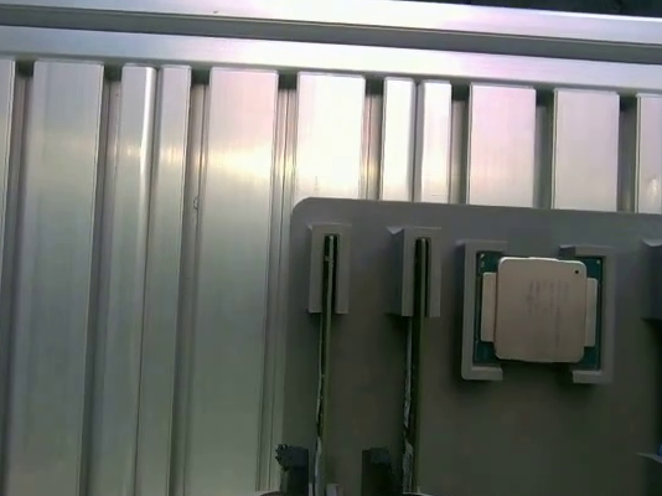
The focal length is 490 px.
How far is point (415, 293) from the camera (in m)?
0.190
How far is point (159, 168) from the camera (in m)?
0.221
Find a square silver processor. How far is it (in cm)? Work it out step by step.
Position in the image: (539, 309)
Edges: (539, 361), (541, 258)
Size in the image = sqrt((541 - 539)**2 + (361 - 258)**2) = 103 px
Physical size ~ 4.2 cm
Depth = focal length * physical size / size in the image = 490 * 4.2 / 103 = 20.0 cm
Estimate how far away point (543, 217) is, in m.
0.217
